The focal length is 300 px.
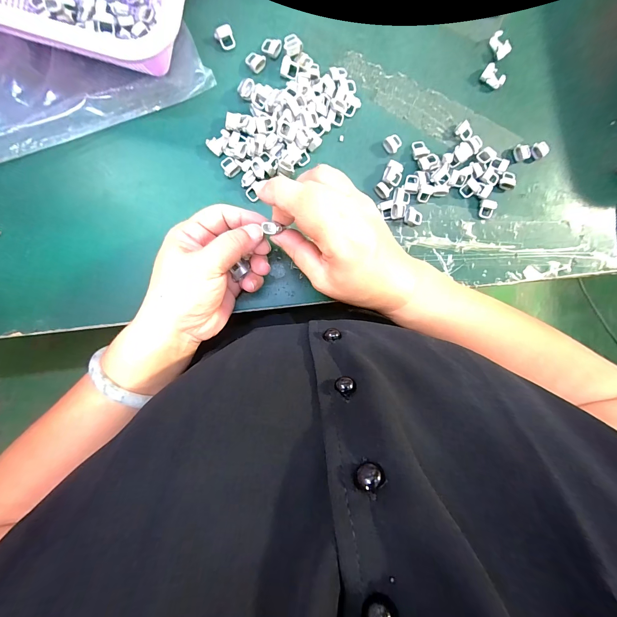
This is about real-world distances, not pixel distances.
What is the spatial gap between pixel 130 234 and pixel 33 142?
105mm

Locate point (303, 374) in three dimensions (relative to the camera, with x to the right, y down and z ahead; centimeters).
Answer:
(-0.3, 3.7, 16.7)

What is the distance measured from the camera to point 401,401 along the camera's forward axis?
0.149 m

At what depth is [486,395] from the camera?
15.8 cm

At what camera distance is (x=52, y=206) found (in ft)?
0.884

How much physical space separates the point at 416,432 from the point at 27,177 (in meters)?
0.373

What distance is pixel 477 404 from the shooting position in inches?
6.01

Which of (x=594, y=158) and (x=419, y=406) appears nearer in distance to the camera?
(x=419, y=406)

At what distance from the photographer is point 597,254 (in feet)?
1.018

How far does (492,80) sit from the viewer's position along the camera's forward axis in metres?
0.290

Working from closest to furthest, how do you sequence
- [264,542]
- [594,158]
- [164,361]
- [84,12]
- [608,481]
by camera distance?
1. [264,542]
2. [608,481]
3. [164,361]
4. [84,12]
5. [594,158]

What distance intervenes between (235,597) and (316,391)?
84mm

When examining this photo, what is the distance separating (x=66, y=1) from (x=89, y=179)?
0.466ft

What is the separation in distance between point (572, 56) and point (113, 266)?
49.5 cm

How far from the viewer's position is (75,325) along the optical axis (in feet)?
0.880

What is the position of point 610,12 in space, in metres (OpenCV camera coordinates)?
(0.313, -0.306, 0.307)

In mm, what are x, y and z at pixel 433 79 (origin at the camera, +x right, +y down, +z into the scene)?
(123, -225, 292)

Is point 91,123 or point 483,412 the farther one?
point 91,123

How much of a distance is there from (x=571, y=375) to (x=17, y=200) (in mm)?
487

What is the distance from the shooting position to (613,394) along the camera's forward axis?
8.64 inches

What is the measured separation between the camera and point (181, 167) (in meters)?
0.277

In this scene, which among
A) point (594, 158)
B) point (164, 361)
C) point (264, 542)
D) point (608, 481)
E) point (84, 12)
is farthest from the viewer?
point (594, 158)

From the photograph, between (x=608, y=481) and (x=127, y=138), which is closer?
(x=608, y=481)
